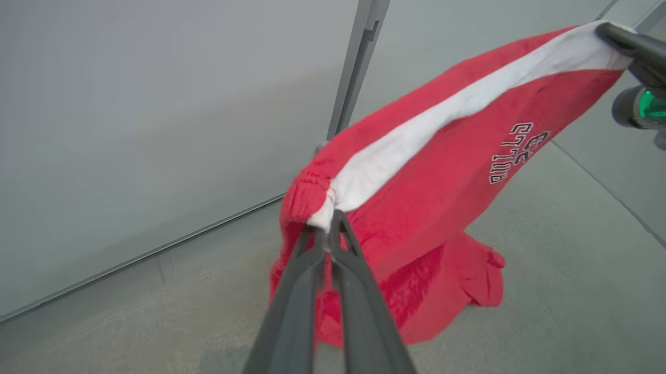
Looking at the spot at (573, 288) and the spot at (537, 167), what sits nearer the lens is the spot at (573, 288).
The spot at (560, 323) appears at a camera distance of 361 millimeters.
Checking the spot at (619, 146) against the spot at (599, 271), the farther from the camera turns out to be the spot at (619, 146).
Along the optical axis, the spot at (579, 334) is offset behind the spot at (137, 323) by 49 millimeters.
